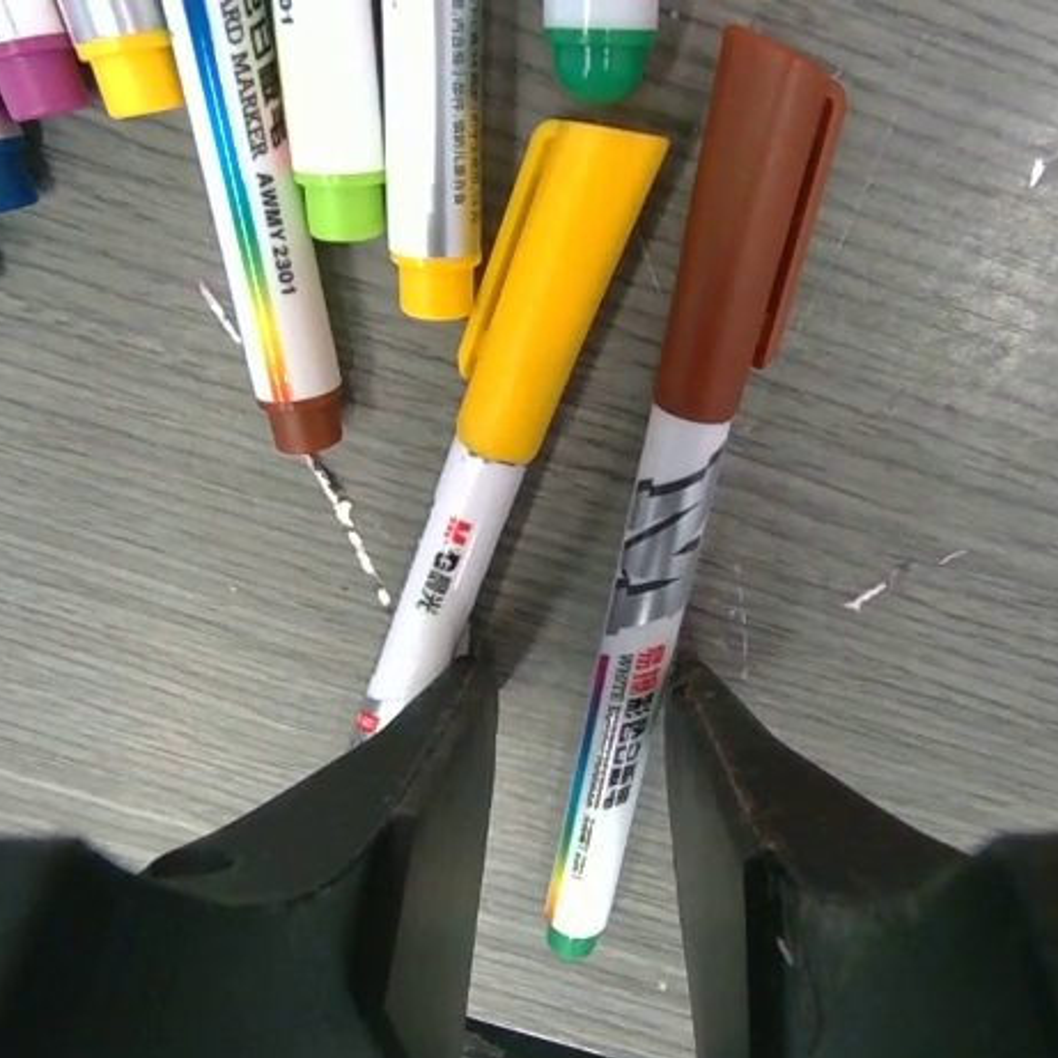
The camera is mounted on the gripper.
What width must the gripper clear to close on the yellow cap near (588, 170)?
about 14 mm
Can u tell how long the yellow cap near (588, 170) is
about 41 mm
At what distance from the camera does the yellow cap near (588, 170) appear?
about 106 mm
